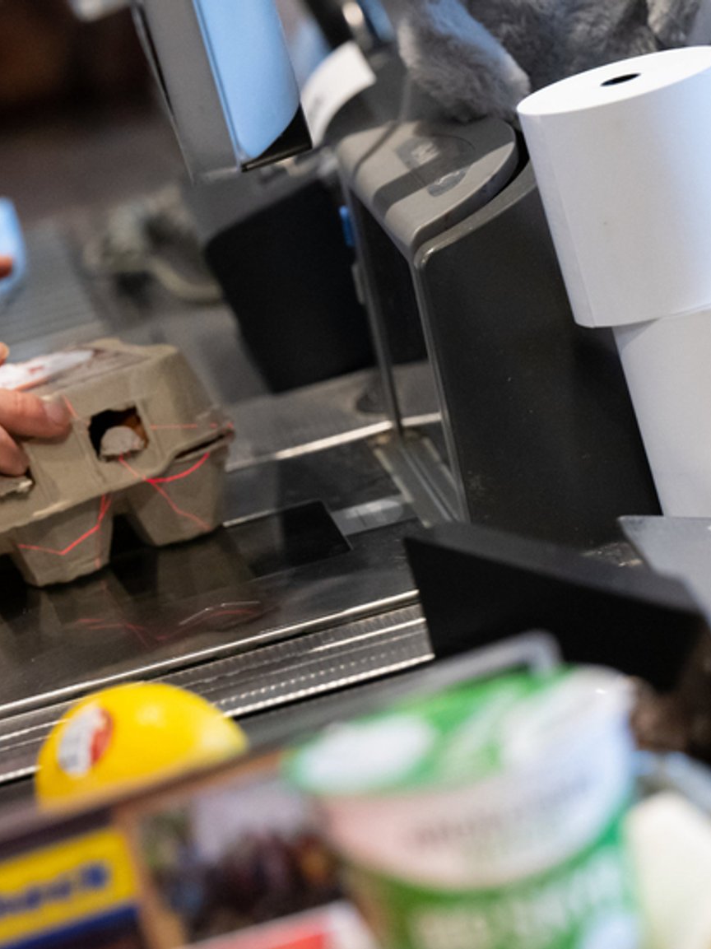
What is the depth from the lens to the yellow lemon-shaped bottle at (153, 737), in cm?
106.1
